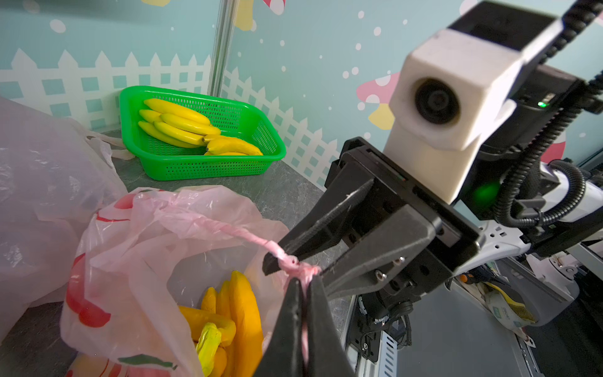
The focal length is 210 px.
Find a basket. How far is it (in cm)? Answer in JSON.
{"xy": [170, 162], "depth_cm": 45.1}
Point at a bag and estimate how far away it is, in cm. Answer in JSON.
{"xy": [59, 181], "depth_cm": 23.9}
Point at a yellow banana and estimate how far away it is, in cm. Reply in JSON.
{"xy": [160, 105], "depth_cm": 53.7}
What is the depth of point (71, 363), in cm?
26.2
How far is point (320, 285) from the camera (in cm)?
8.8
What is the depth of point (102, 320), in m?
0.150
